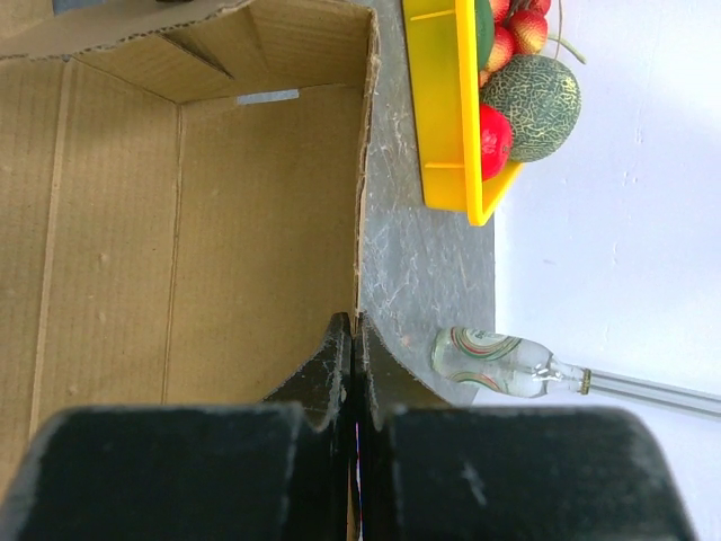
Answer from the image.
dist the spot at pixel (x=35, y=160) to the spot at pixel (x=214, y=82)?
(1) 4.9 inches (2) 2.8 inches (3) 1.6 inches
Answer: 2
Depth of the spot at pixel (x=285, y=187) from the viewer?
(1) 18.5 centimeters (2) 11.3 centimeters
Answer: 1
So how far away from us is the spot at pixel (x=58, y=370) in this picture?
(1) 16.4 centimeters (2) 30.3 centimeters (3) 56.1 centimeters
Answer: 1
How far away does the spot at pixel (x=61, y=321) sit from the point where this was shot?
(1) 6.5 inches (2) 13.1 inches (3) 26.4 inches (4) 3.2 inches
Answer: 1
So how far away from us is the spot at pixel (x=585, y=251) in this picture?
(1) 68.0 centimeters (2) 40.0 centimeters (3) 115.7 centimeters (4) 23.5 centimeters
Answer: 1
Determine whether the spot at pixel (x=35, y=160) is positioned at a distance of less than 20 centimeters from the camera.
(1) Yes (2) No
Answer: 1
